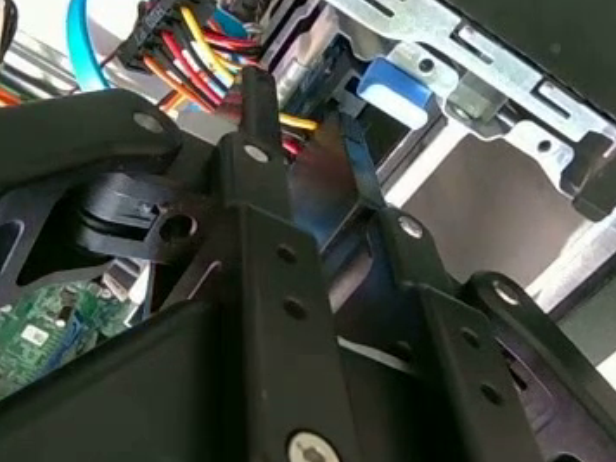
The scene depth at the surface at column 474, row 234 is 245 millimeters.
The direct distance between the surface at column 106, row 25 and the surface at column 165, row 177 works out to 221 millimeters.
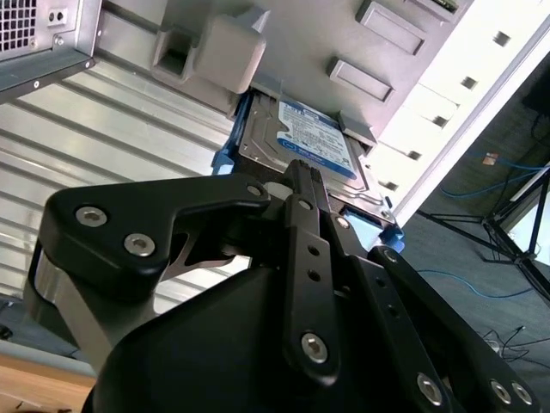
The scene depth at the surface at column 331, row 290 is 83 millimeters.
The direct distance between the surface at column 35, row 135 and the surface at column 26, row 153 works out to 27 millimeters.
